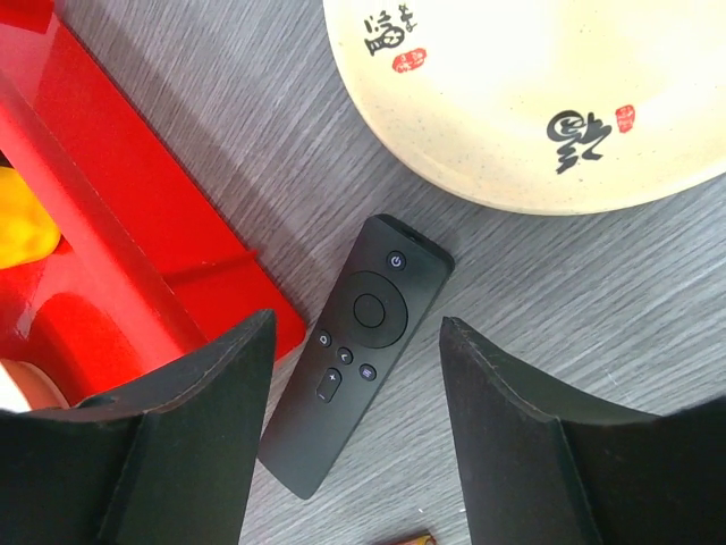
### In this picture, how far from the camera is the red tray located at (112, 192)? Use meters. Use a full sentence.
The distance between the lens and the red tray located at (112, 192) is 0.176 metres.

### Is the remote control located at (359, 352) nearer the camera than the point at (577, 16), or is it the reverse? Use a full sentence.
Between the remote control located at (359, 352) and the point at (577, 16), the one more in the foreground is the point at (577, 16).

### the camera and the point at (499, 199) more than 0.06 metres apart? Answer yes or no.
yes

